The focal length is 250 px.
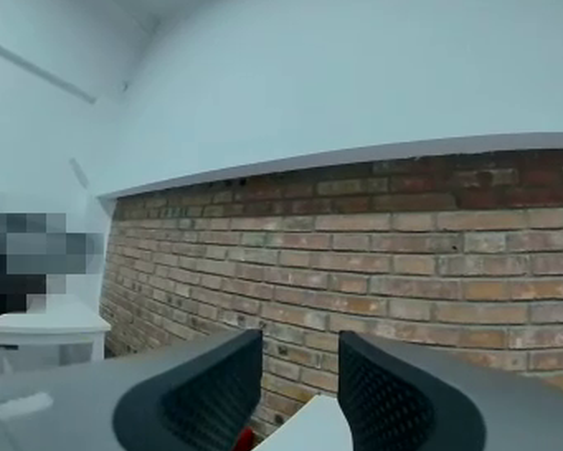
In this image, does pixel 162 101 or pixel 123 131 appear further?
pixel 123 131

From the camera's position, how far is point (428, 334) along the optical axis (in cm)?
53.8

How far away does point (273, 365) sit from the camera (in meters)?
0.746

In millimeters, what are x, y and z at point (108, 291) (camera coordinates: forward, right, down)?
(1457, -1133, 435)

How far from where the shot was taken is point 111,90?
1595mm

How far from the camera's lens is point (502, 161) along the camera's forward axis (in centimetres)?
50.1

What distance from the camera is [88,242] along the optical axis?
149.0 centimetres

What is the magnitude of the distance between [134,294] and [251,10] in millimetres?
1603

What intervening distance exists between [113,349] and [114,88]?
6.055 feet

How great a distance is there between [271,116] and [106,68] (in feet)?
5.821

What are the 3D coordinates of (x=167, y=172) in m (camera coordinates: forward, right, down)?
(1.023, -0.493, -0.223)

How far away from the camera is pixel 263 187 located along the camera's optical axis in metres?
0.912

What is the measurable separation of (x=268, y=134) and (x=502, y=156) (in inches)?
27.00

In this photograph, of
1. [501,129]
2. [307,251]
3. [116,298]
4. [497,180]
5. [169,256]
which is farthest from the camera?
[116,298]

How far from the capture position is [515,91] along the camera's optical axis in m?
0.391

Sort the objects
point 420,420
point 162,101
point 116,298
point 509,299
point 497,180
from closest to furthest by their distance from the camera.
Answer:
point 420,420, point 509,299, point 497,180, point 162,101, point 116,298

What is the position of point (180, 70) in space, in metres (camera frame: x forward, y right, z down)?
(1.225, -0.583, -0.864)

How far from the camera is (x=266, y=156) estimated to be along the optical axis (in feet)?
2.425

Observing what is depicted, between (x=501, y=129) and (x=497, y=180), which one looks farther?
(x=497, y=180)

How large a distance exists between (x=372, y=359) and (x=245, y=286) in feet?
2.691

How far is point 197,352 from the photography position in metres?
0.075

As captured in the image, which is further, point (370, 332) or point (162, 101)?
point (162, 101)

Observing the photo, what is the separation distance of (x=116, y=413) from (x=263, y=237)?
82.6 centimetres
